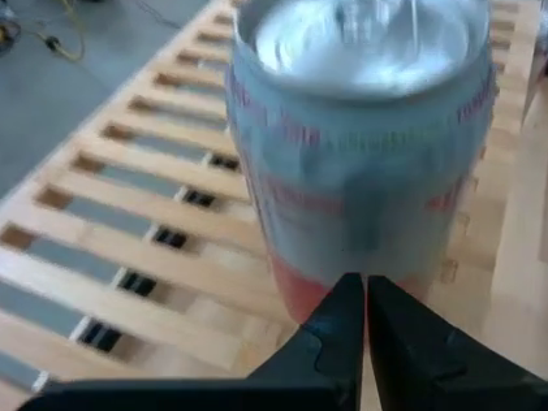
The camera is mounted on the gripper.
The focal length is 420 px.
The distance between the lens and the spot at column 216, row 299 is 0.19 m.
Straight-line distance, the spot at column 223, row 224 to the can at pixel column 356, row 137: 0.14 m.
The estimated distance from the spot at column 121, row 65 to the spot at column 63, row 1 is 0.86 m.
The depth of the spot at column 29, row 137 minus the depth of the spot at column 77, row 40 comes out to -0.46 m.
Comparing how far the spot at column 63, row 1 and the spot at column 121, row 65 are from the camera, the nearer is the spot at column 121, row 65.
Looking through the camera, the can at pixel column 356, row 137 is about 0.08 m away.
